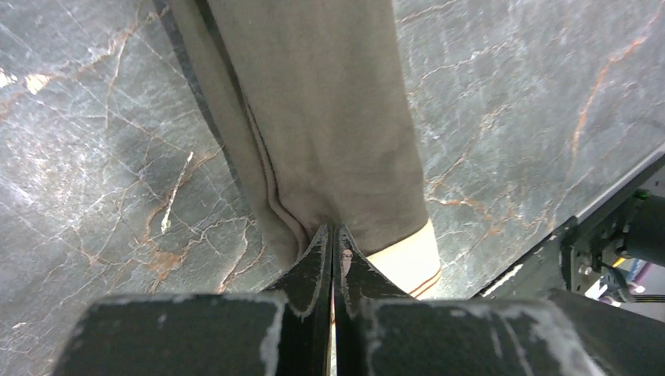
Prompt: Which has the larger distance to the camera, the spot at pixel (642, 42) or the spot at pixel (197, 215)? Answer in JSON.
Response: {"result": "spot at pixel (642, 42)"}

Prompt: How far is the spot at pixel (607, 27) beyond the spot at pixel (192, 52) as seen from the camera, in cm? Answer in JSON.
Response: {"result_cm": 13}

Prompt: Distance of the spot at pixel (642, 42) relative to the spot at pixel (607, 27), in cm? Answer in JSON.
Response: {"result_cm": 6}

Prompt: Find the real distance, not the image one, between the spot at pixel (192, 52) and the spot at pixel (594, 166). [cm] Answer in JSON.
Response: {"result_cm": 32}

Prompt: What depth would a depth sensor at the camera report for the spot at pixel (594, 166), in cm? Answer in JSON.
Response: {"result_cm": 29}

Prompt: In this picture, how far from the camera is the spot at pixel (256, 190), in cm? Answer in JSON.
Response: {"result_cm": 14}

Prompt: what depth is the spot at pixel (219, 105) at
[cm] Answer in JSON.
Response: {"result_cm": 13}

